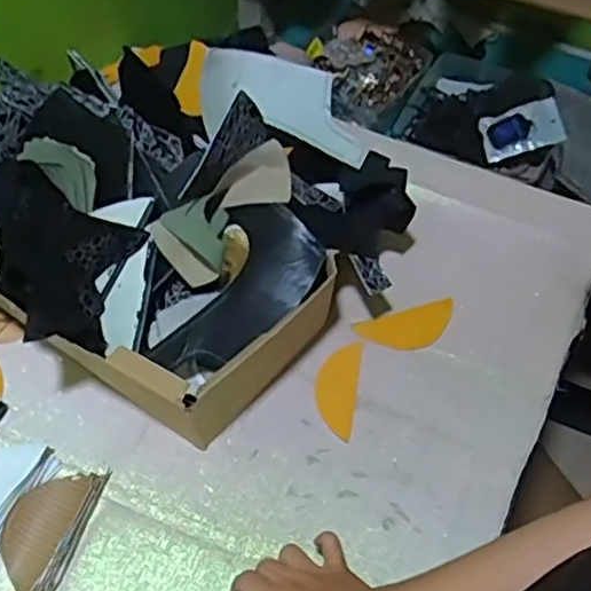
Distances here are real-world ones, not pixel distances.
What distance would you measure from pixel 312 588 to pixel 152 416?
230 mm

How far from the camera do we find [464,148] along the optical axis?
94.9cm

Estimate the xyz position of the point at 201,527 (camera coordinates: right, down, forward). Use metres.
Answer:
(-0.082, 0.205, 0.596)

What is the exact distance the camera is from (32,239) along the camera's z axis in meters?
0.652

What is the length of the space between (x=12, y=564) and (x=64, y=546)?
0.042 metres

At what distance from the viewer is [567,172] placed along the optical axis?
93.0 centimetres

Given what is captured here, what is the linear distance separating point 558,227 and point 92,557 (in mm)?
572

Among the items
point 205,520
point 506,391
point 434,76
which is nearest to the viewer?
point 205,520

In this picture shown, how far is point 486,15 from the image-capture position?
119.2 cm

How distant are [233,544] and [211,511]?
0.037 meters

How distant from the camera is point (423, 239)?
77.9 cm

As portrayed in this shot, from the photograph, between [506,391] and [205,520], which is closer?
[205,520]

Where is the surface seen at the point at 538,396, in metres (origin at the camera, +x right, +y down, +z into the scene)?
(0.237, 0.103, 0.683)

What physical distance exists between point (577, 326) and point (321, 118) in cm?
33.1

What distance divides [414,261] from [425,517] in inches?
10.89

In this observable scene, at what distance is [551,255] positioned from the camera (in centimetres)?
76.7

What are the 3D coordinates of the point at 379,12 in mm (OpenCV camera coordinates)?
(138, -438, 1270)

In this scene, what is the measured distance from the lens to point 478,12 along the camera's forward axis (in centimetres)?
119.4

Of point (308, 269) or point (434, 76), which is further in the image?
point (434, 76)

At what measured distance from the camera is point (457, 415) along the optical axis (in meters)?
0.667

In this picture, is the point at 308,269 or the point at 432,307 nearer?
the point at 308,269

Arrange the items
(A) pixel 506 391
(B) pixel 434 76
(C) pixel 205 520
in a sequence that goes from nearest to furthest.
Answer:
(C) pixel 205 520 < (A) pixel 506 391 < (B) pixel 434 76

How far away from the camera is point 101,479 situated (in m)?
0.611
